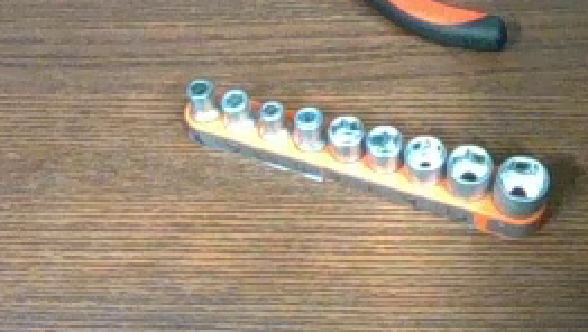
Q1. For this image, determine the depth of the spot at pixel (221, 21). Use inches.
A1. 11.4 inches

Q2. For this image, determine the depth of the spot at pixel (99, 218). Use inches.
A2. 9.8 inches

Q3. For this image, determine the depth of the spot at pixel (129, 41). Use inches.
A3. 11.4 inches

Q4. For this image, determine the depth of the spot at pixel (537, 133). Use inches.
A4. 9.5 inches

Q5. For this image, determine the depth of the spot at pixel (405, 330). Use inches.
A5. 8.3 inches

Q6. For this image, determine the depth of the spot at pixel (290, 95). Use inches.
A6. 10.4 inches

